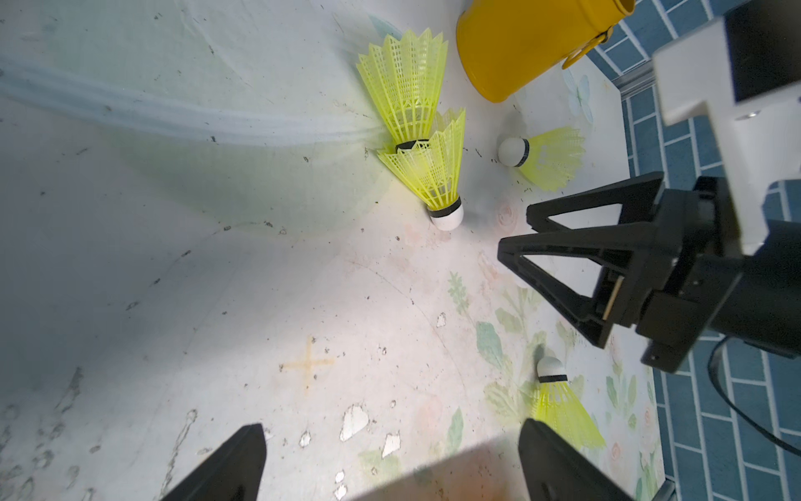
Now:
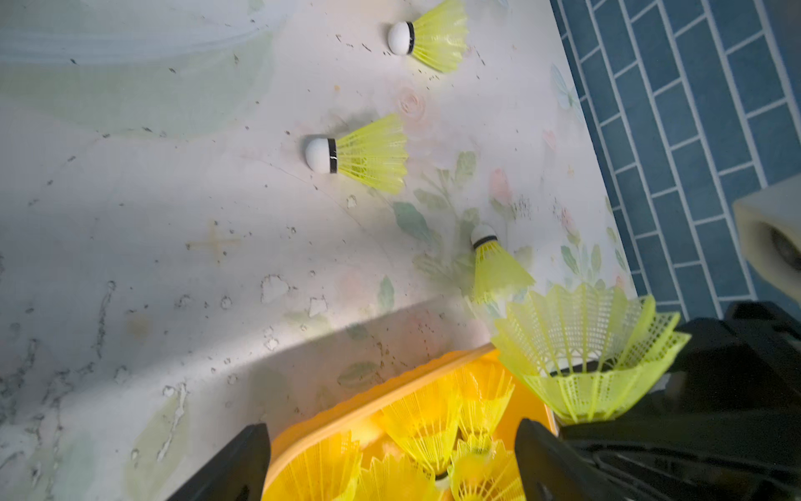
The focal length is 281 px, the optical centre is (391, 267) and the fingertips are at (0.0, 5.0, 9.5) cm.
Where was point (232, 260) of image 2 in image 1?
[321, 386]
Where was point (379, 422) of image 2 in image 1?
out of view
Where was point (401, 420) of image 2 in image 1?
out of view
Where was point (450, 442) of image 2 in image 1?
out of view
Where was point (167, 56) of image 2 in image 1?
[303, 142]
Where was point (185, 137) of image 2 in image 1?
[302, 235]
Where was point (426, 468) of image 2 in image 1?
out of view
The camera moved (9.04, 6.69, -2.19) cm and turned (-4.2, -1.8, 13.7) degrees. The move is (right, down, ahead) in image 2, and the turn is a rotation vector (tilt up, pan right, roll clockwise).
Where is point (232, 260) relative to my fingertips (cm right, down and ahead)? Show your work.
In image 1: (321, 386)
Lens distortion: small
Corrected for the turn = (321, 386) rotated by (4.2, 1.8, -13.7) degrees = (359, 374)
Parallax in x = 359 - 232 = 127 px
Pixels from centre = 359 - 391 = -32 px
Depth = (focal length × move right - pixels from centre × move ahead) / parallax = (281 × 9.04 - (-32) × (-2.19)) / 127 = (2540.24 - 70.08) / 127 = 2470.16 / 127 = 19.5 cm
Right of the camera = (x - centre x) × depth / focal length = (232 - 391) × 19.5 / 281 = -11.0 cm
Down from the camera = (y - centre y) × depth / focal length = (260 - 267) × 19.5 / 281 = -0.5 cm
Offset = (right, down, depth) - fingertips = (-11.0, -0.5, 19.5) - (0.0, 5.0, 9.5) = (-11.0, -5.5, 10.0) cm
Between the fingers? no
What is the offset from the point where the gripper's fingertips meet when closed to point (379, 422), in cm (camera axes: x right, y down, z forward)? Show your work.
In image 1: out of view, so can't triangulate
Depth ≈ 23.1 cm
Right of the camera ≈ -1.0 cm
Down from the camera ≈ 11.9 cm
Offset = (right, down, depth) - fingertips = (-1.0, 11.9, 23.1) - (0.0, 5.0, 9.5) = (-1.0, 6.9, 13.6) cm
Between the fingers? no
